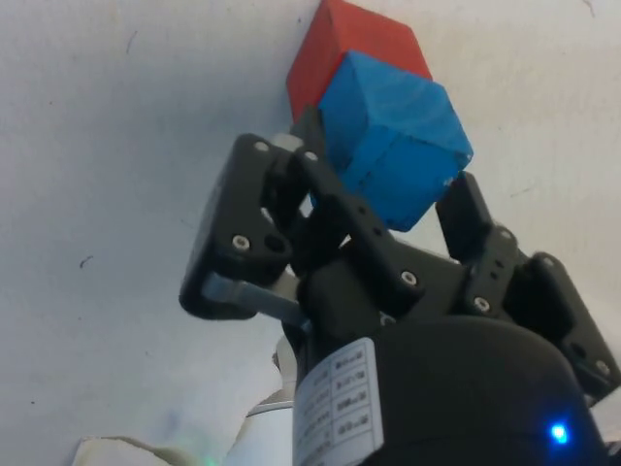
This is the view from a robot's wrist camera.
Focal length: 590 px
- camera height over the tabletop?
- 271 mm
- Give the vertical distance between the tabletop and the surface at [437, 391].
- 220 mm
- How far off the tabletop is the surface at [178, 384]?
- 0 mm
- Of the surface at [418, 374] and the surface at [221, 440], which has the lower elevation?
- the surface at [221, 440]
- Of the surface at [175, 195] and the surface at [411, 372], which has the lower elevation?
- the surface at [175, 195]
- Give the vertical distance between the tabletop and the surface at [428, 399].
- 222 mm
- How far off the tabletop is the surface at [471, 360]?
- 214 mm
